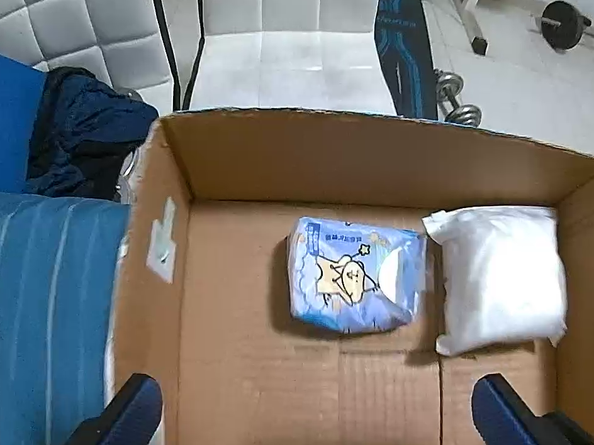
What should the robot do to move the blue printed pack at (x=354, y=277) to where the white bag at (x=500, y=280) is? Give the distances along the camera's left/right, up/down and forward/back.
Right by 0.098 m, down by 0.002 m, back by 0.013 m

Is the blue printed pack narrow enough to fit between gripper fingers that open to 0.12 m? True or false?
True

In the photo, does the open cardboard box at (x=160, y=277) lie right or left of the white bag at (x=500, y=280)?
Left

